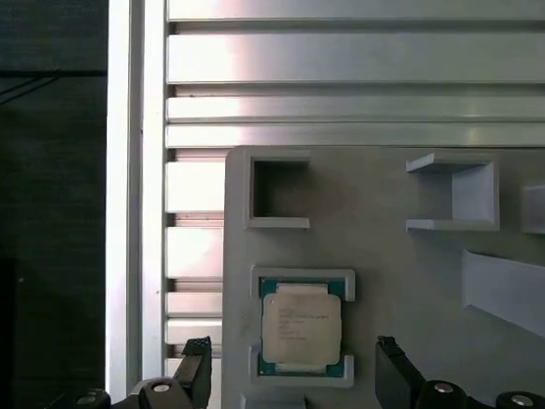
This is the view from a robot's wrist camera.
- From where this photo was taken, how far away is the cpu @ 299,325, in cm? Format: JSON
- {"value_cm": 21.4}
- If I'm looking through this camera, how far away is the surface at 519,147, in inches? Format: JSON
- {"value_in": 9.3}
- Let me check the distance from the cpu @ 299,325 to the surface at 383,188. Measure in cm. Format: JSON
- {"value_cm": 9.3}
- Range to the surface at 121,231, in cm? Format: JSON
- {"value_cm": 23.7}
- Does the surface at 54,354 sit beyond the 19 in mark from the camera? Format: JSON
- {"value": true}
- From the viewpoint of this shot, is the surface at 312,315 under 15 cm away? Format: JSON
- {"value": false}
